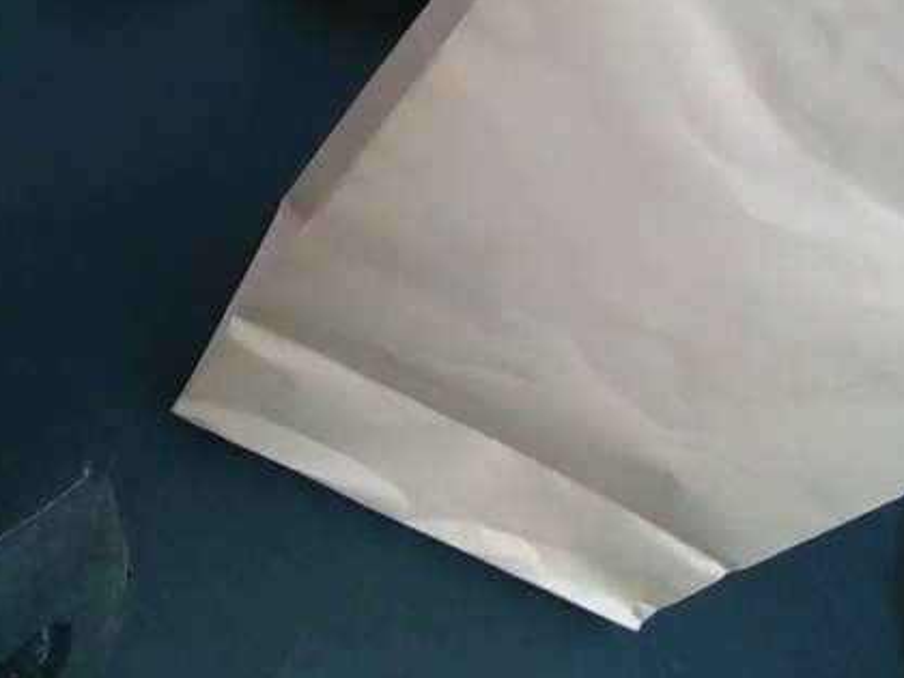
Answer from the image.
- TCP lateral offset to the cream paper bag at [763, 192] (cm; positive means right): 5.8
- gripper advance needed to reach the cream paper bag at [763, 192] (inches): 4.4
